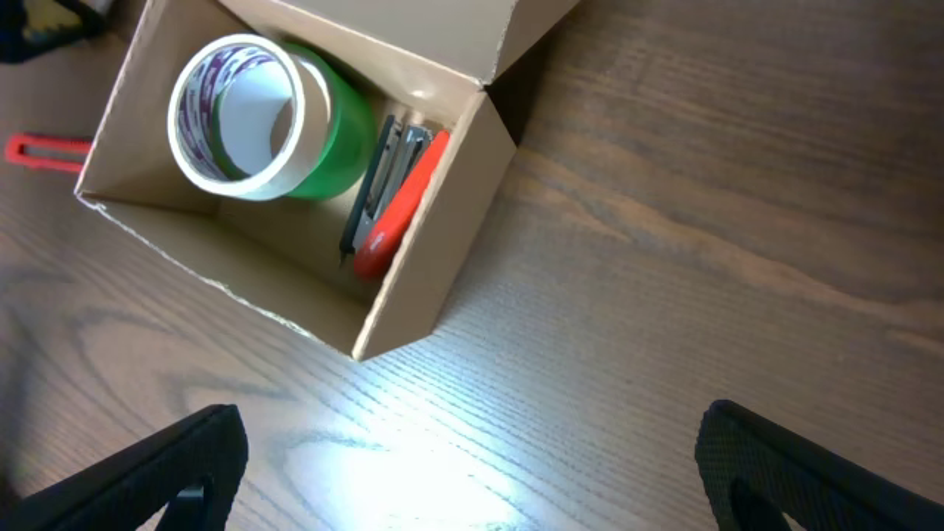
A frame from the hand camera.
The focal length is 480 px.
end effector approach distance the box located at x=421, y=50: 15.6 cm
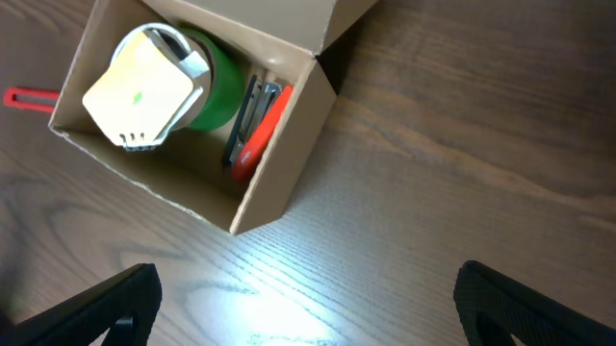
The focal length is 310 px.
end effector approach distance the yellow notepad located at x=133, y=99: 15.3 cm
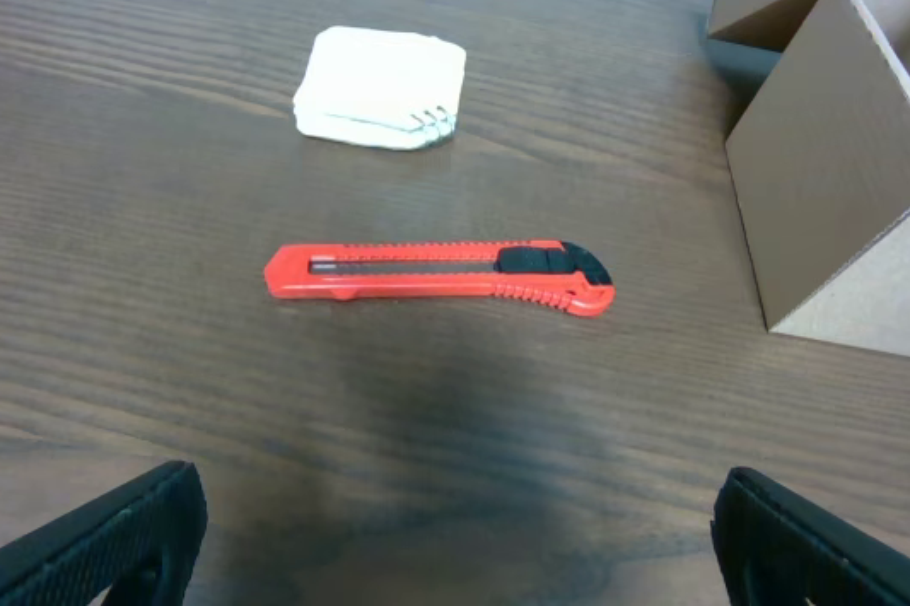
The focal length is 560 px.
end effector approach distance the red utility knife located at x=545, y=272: 15.1 cm
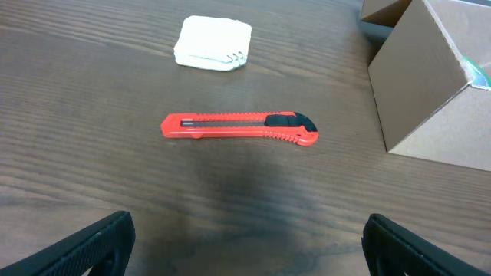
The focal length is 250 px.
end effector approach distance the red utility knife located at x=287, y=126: 15.1 cm
